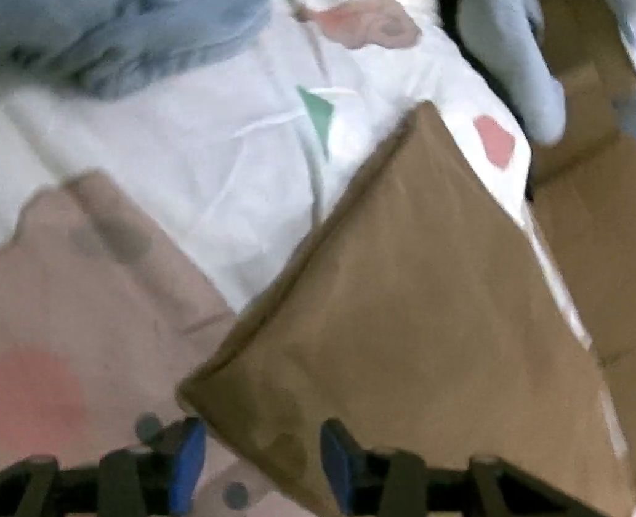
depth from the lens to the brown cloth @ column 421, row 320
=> 24.8 centimetres
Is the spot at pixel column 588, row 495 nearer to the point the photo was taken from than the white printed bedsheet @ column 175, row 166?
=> nope
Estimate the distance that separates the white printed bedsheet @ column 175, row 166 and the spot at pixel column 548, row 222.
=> 61.9 centimetres
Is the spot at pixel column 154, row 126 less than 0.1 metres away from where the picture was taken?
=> nope
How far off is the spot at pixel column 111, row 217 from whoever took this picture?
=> 16.4 centimetres
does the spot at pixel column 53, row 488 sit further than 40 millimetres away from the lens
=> yep
